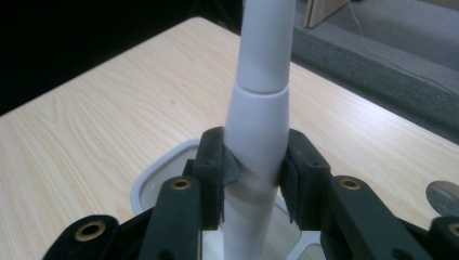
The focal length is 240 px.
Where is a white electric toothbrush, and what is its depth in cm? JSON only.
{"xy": [257, 118], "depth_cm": 7.7}
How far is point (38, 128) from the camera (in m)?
0.36
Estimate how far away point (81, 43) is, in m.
0.48
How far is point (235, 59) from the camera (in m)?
0.43
